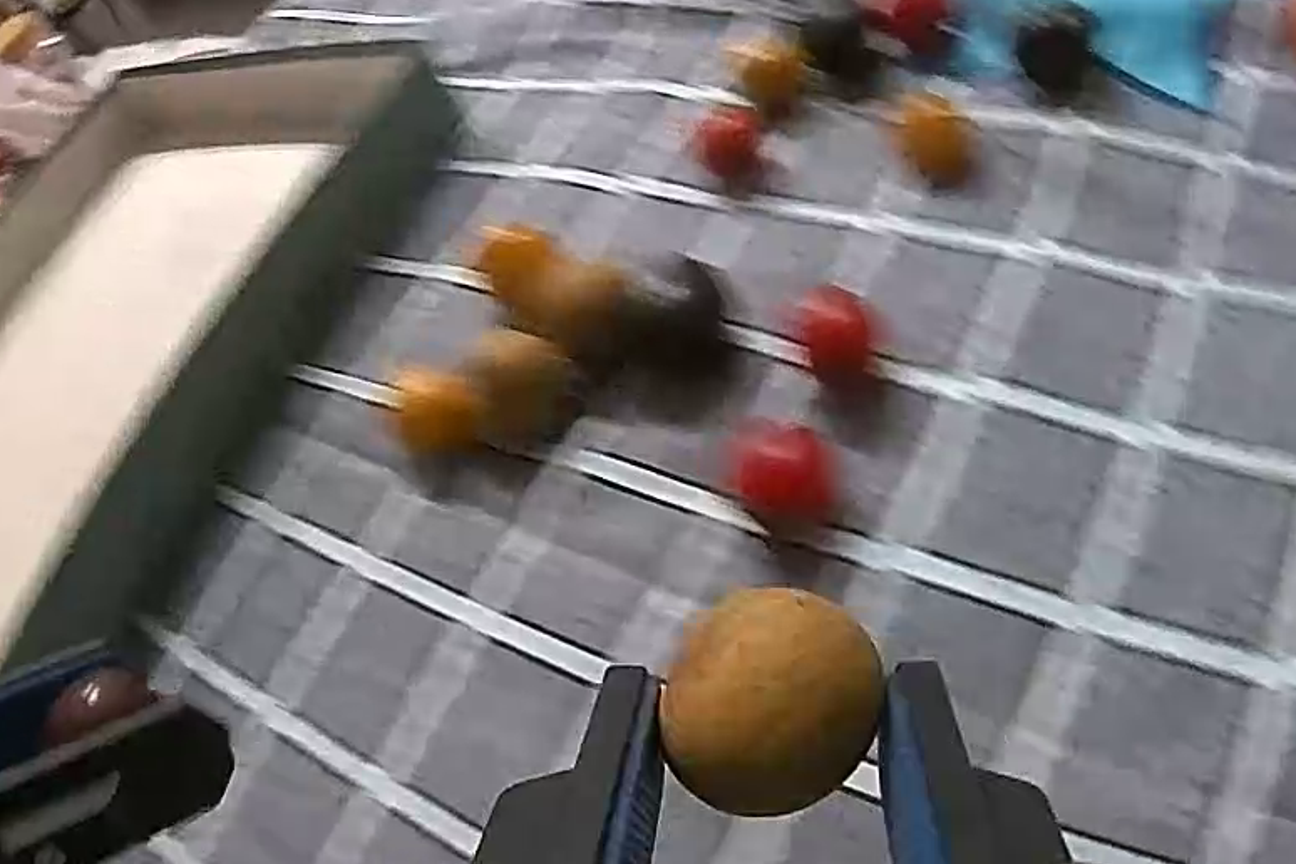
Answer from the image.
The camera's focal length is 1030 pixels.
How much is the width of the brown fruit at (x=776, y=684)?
2.5 centimeters.
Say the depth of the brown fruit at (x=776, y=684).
11.0 centimeters.
